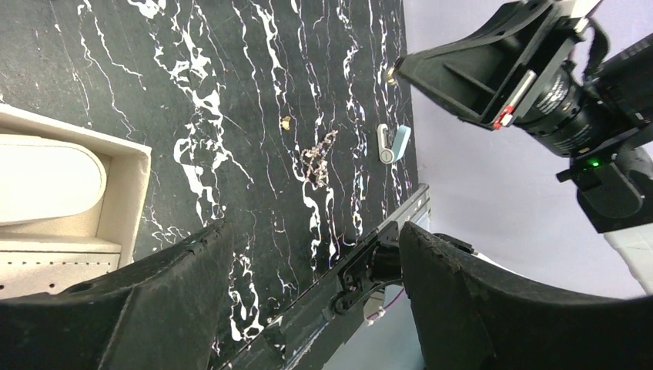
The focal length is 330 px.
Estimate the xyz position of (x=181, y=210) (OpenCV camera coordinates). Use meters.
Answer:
(-0.115, 0.018, 0.276)

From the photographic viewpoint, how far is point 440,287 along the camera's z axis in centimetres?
9.9

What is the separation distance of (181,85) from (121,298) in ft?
0.796

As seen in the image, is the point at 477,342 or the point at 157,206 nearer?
the point at 477,342

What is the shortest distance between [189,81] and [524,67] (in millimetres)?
267

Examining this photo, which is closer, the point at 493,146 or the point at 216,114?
the point at 216,114

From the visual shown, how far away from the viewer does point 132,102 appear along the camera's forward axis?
241 millimetres

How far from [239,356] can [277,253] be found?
0.358 ft

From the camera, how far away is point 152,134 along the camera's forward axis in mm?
254

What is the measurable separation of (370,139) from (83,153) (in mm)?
446

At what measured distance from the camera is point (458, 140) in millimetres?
685

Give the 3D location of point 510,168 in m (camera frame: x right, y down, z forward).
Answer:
(0.375, -0.039, 0.654)

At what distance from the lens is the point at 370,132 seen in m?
0.543

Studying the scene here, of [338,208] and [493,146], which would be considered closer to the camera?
[338,208]

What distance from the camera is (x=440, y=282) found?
99mm

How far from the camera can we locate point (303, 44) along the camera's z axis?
398 millimetres

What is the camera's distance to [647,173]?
0.284 metres

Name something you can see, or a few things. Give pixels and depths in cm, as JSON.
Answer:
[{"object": "green light", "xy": [594, 163], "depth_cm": 29.1}]
